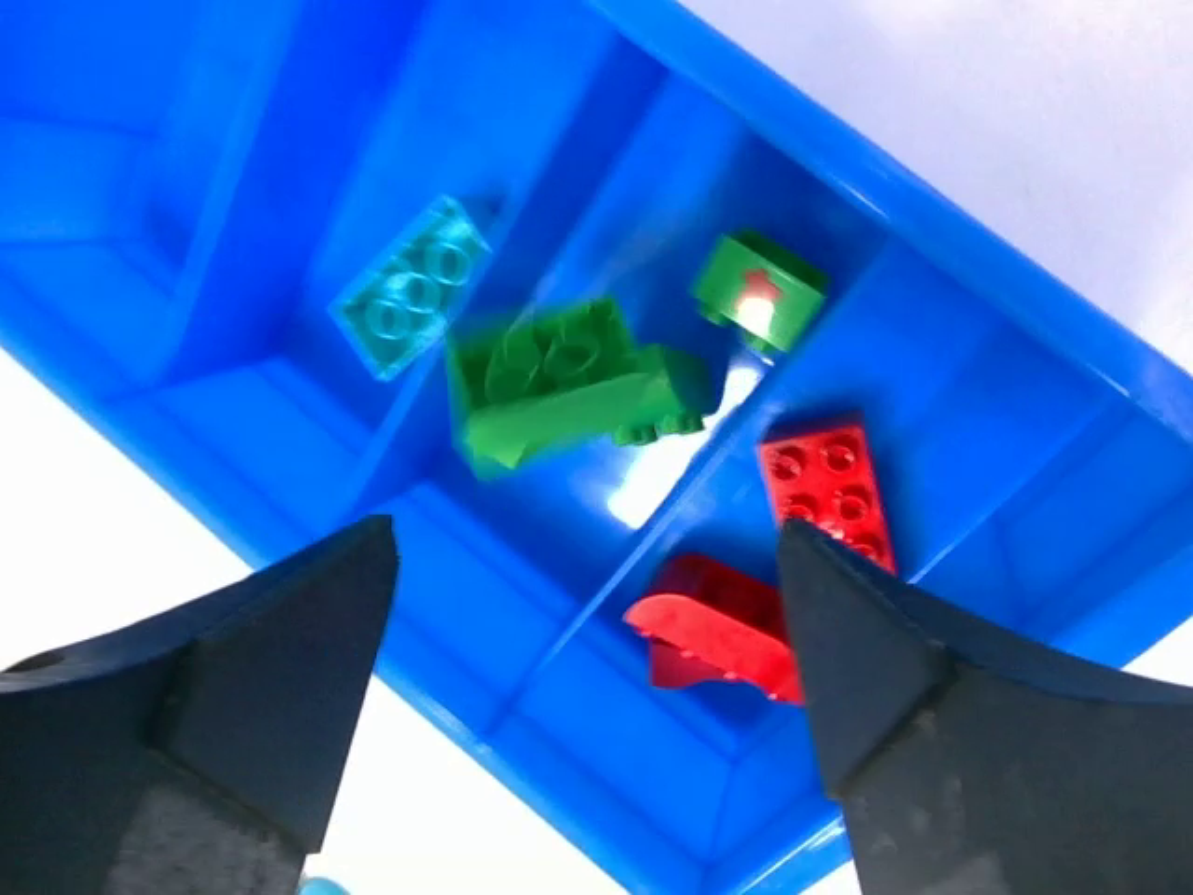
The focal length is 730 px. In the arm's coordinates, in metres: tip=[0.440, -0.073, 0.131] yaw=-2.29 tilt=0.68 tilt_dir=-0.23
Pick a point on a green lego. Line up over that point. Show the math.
Green lego: at (755, 284)
Spot straight below the gripper: (690, 435)
Offset right in the image ≈ 0.019 m
Offset up in the image ≈ 0.046 m
Image right, in the arm's axes = (cos(yaw), sin(yaw)) = (cos(-2.29), sin(-2.29)) = (-0.659, -0.752)
Image up, in the arm's axes = (-sin(yaw), cos(yaw)) = (0.752, -0.659)
Move = offset right · image right + offset up · image up = 0.019 · (-0.659, -0.752) + 0.046 · (0.752, -0.659) = (0.022, -0.045) m
Target = tip + move = (0.440, -0.073) + (0.022, -0.045) = (0.462, -0.118) m
Distance to move = √(0.022² + (-0.045)²) = 0.050 m
Lined up before the move (within 0.02 m)? 0.050 ≥ 0.02, so no
